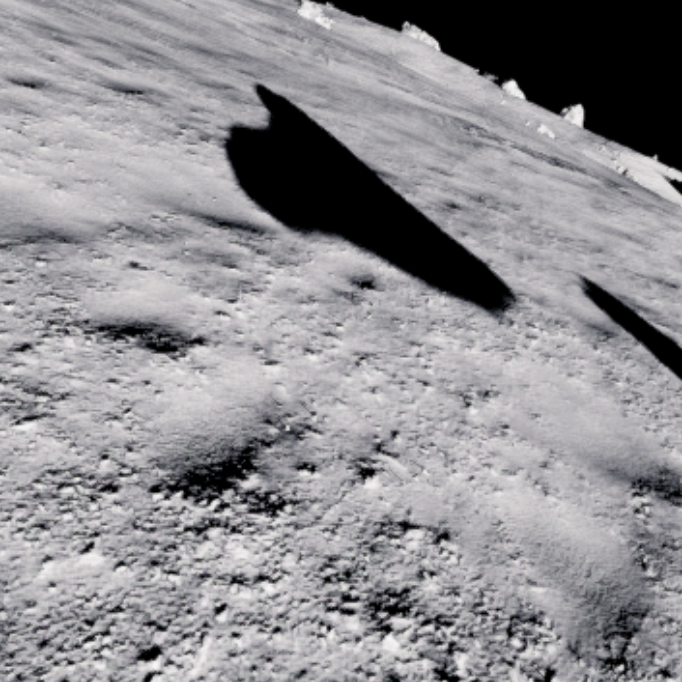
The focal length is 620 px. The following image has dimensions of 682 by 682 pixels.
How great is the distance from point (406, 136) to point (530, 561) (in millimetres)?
10265

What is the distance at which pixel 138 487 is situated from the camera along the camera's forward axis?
2.82m

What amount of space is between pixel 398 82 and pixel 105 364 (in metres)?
17.6

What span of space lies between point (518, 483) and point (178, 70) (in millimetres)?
8128

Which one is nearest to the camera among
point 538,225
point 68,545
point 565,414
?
point 68,545

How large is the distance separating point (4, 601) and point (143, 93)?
6.62 meters

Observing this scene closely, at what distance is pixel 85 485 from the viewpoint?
2712 millimetres

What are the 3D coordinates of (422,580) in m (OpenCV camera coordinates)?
(0.38, 1.12, 3.12)

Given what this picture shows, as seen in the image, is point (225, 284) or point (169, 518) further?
point (225, 284)

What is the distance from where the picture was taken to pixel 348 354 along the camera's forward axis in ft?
14.6

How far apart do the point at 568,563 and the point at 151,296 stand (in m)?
2.96

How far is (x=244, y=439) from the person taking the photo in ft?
11.0

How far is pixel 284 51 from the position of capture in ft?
51.1

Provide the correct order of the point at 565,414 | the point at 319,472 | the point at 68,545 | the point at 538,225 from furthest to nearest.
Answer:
the point at 538,225
the point at 565,414
the point at 319,472
the point at 68,545

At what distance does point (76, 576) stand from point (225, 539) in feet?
2.10

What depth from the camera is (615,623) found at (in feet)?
11.4

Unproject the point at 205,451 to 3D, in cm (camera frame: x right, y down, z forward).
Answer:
(-69, 54, 317)

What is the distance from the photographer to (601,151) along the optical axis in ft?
247

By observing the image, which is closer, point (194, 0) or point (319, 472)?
point (319, 472)

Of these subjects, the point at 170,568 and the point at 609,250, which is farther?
the point at 609,250

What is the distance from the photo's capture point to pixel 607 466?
15.5 feet

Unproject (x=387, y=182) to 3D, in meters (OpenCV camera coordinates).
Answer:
(0.66, -2.30, 8.71)

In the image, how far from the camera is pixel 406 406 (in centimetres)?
425
